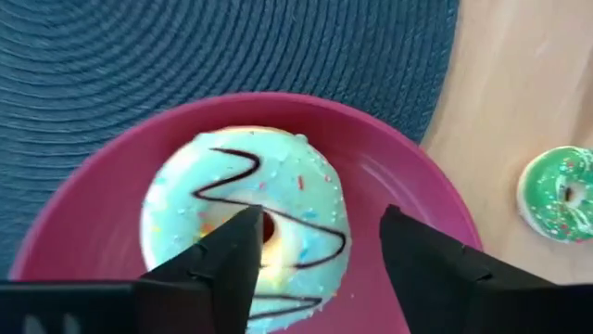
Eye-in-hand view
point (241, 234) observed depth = 3.2 inches.
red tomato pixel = Red tomato not found.
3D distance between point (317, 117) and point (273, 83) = 1.2 inches.
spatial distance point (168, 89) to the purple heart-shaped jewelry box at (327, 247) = Not in view.
